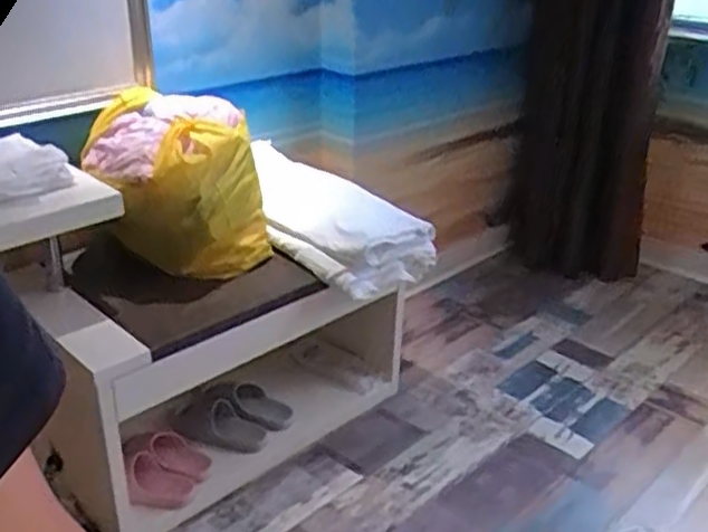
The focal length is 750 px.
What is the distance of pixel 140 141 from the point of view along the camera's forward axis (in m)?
1.327

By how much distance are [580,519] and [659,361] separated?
0.683 metres

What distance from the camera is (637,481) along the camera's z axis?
64.45 inches

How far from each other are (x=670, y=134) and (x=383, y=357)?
108.5 centimetres

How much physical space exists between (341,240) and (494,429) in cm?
66.3

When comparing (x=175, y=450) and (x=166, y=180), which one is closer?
(x=166, y=180)

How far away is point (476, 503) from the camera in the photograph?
1.656m

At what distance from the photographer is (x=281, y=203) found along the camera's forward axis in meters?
1.545

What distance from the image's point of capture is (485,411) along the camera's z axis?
182.5 centimetres

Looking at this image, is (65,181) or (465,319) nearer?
(65,181)

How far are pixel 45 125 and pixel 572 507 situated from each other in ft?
4.220

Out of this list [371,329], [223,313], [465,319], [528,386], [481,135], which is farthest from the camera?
[481,135]

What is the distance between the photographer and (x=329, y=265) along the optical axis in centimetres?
146.1

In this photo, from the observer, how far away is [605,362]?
200.5cm

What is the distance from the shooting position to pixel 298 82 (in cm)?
171.9

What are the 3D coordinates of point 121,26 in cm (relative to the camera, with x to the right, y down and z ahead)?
(-41.9, -43.1, 134.4)

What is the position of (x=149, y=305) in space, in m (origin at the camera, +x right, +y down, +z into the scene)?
(-0.363, 0.070, 1.326)

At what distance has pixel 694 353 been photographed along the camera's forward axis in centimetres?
213.7

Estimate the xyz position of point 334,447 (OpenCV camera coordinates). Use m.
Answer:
(-0.045, 0.418, 1.723)

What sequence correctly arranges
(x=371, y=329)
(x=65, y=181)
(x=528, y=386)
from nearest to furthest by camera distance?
(x=65, y=181), (x=371, y=329), (x=528, y=386)

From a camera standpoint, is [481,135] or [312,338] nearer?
[312,338]

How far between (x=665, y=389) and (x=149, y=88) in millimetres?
1419

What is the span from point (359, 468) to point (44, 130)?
943 millimetres
